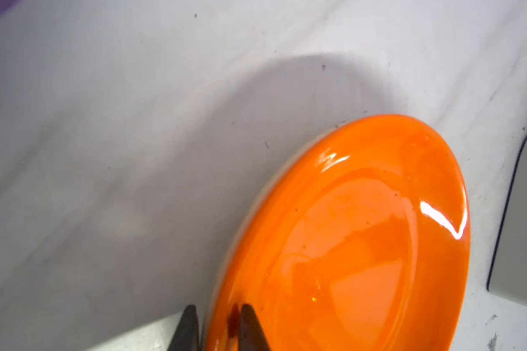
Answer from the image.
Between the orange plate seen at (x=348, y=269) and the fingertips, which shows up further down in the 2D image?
In the 2D image, the fingertips appear further down.

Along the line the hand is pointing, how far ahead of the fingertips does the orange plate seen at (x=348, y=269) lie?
3.0 centimetres from the fingertips.

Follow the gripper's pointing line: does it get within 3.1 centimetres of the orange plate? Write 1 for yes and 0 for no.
0

